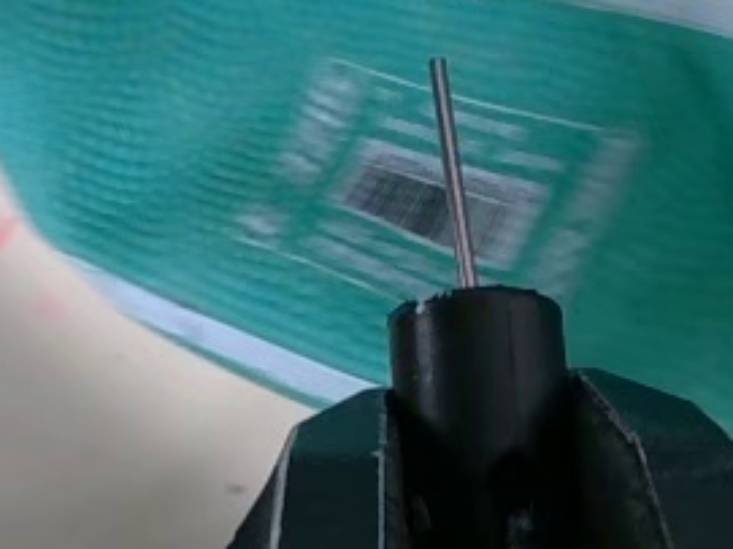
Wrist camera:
Is the camera more than 40 cm away from pixel (41,358)? Answer yes or no.
=> no
Compute the norm of the vector from pixel (320,331) to pixel (693,117). (in cm)
=> Around 6.1 cm, point to point.
Say how far pixel (252,144) is from pixel (325,452). (in cm)
=> It's about 8.7 cm.
How far do you reckon pixel (582,44) is from pixel (41,358) (cm)?
=> Looks like 15.7 cm.
What's the range from the camera to pixel (728,355) (cm)?
=> I'd say 13.0 cm.
Depth estimate for pixel (252,144), please. (in cm)
=> It's about 16.3 cm away.
